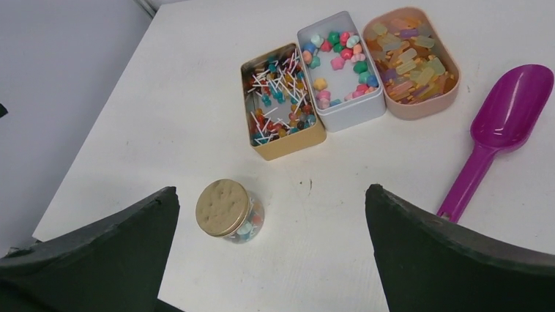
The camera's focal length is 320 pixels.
**Question:** you're the gripper. is the lid less than 41 centimeters from your fingertips?
**Answer:** yes

**Question:** distance camera the magenta scoop
In centimeters, please. Round it. Number only.
**Answer:** 37

**Question:** Should the end effector go left or right so it's aligned with the magenta scoop?
**Answer:** right

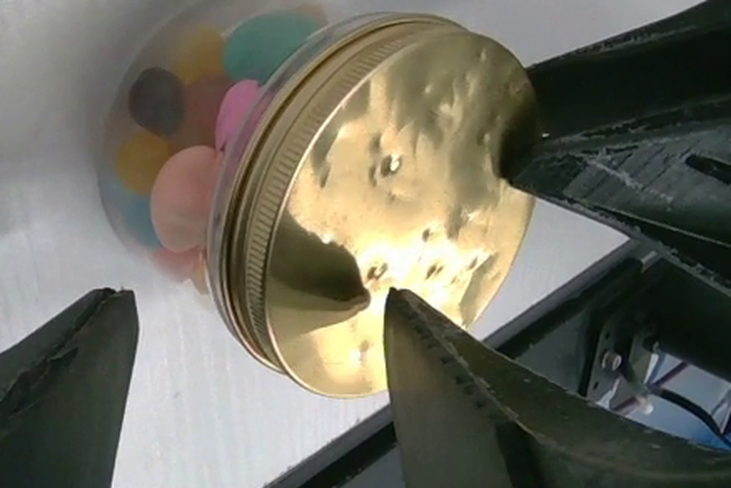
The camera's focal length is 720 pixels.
**Question:** you're the gripper. is the gold jar lid less than 5 centimeters from your fingertips?
**Answer:** yes

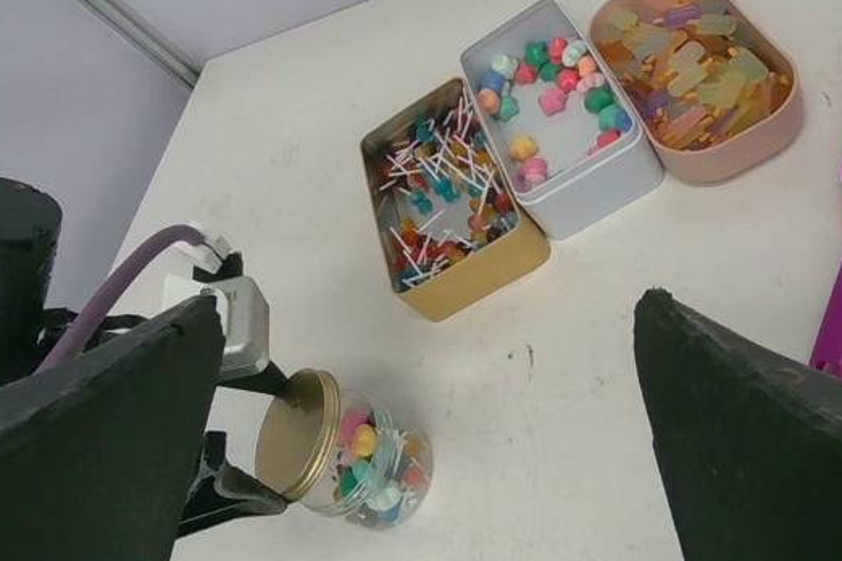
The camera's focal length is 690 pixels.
**Question:** you're the gripper. is the lid near x=300, y=424 less than 18 centimeters from your fingertips?
**Answer:** no

